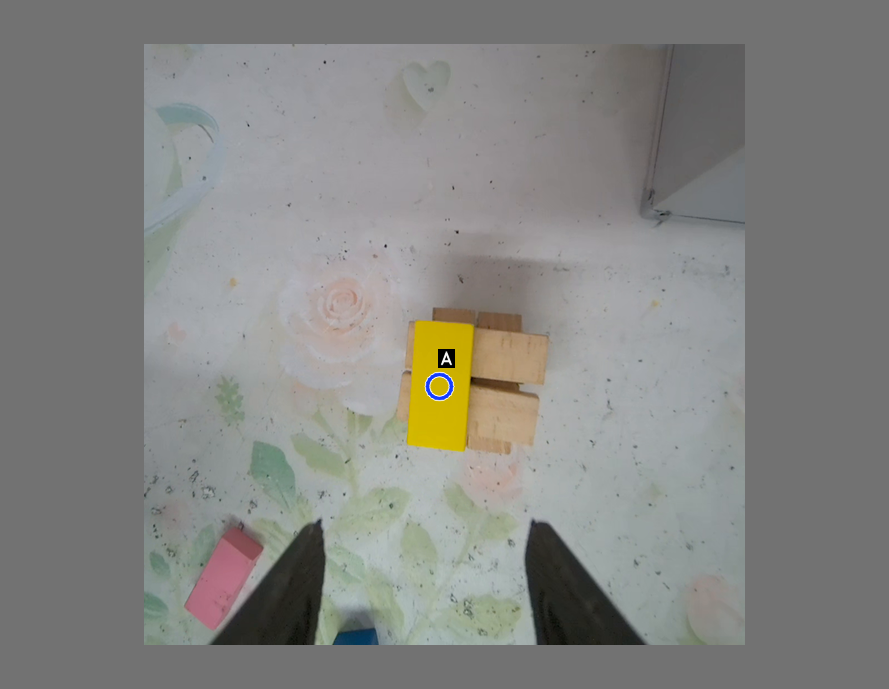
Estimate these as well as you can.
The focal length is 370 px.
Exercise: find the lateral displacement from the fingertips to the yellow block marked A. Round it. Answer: 1 cm to the right
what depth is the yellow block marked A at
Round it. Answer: around 18 cm
